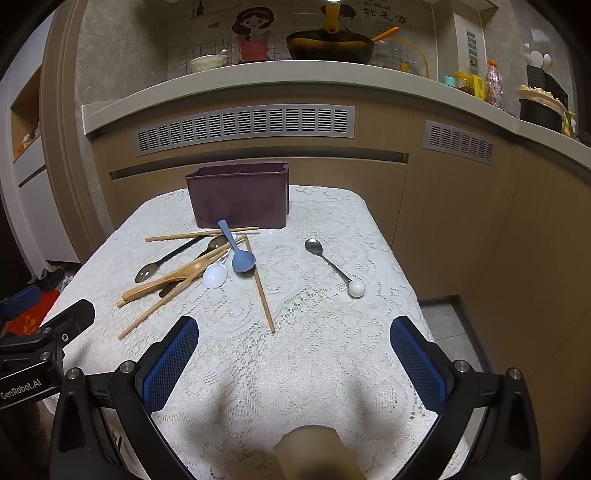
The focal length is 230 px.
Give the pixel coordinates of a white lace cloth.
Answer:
(332, 332)

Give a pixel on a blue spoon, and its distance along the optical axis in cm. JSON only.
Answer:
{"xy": [236, 249], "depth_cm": 34.5}

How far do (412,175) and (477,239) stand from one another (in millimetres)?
391

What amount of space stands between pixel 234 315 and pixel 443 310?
991 mm

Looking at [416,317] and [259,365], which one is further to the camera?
[416,317]

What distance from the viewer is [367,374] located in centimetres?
18.5

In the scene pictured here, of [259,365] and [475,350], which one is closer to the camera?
[259,365]

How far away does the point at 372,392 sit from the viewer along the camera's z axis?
0.552ft

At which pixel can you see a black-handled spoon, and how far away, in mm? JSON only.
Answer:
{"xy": [163, 261], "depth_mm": 333}

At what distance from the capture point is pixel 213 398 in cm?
16.6

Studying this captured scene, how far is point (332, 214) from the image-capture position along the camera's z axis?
1.489 feet

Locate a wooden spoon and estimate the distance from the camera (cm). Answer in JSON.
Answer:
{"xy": [152, 286], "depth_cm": 27.2}

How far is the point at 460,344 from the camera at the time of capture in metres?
0.700

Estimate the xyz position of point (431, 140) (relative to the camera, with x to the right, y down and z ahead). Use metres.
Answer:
(0.359, -0.291, 0.467)

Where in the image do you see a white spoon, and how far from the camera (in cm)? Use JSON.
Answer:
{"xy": [215, 275], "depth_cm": 30.3}

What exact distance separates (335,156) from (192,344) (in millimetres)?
530

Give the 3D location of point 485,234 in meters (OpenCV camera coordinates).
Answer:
(0.690, -0.060, 0.608)

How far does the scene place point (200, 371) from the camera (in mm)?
189

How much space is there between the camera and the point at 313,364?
0.655 feet

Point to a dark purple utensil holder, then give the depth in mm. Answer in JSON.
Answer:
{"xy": [240, 196], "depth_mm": 377}

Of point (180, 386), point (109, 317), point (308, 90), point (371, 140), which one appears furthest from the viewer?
point (371, 140)

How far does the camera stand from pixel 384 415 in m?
0.148

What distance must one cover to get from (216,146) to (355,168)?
352 millimetres
